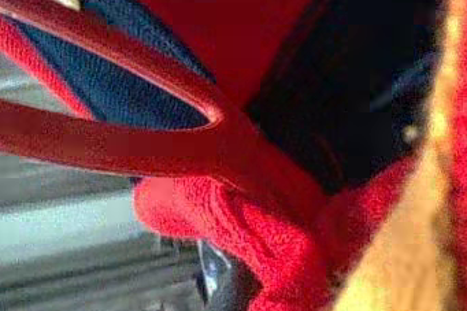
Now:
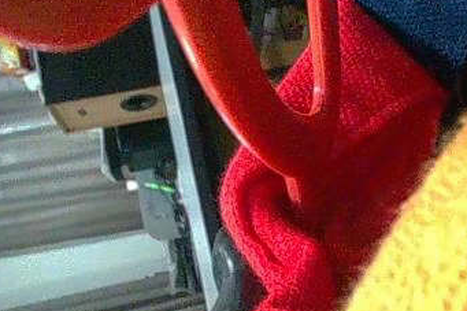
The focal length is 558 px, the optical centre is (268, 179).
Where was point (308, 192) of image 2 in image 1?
on the gripper
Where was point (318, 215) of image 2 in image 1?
on the gripper
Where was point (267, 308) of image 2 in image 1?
on the gripper
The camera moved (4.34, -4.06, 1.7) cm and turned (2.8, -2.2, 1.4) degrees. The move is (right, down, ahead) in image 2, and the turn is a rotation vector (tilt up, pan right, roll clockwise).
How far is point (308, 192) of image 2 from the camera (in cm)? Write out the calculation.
Match in image 1: it moves with the camera, so can't triangulate
Estimated depth ~ 7.4 cm
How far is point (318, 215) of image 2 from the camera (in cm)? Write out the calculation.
Match in image 1: it moves with the camera, so can't triangulate
Estimated depth ~ 7.6 cm
